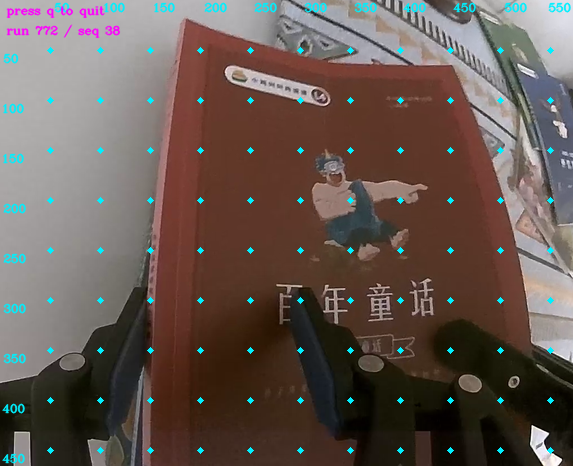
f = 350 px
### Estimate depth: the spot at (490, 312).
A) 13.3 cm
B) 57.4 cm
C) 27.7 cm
A

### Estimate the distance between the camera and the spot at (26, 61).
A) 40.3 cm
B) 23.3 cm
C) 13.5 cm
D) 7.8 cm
C

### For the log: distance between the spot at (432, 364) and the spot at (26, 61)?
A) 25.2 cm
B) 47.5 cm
A

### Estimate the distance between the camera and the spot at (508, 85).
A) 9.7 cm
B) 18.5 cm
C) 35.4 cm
C

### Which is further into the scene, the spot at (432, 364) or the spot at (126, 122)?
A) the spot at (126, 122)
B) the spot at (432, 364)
A

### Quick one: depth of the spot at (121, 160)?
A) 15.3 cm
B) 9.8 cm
A

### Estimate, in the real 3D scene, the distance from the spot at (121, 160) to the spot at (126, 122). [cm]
2.2 cm.

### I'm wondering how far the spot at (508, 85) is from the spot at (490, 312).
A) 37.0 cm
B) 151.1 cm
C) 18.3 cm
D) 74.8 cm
A

